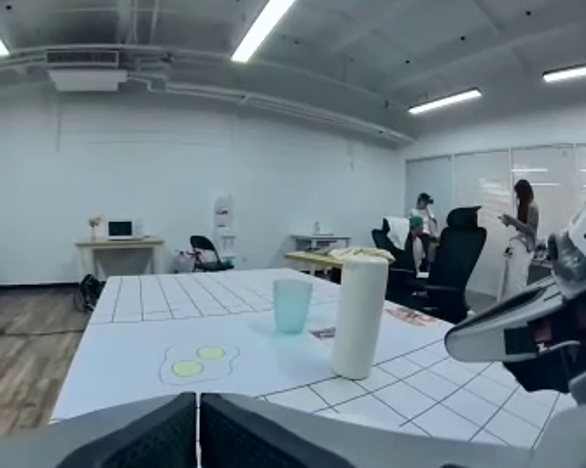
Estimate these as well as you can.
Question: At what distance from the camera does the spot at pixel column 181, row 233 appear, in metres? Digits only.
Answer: 3.57

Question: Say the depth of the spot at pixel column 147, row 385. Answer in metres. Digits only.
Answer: 0.27

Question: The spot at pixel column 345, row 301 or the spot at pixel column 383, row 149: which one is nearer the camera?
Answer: spot at pixel column 345, row 301

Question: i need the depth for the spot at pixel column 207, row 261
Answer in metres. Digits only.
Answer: 3.46

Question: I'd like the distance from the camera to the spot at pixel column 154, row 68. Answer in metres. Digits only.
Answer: 2.88

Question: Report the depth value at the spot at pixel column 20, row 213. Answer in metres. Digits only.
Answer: 2.29

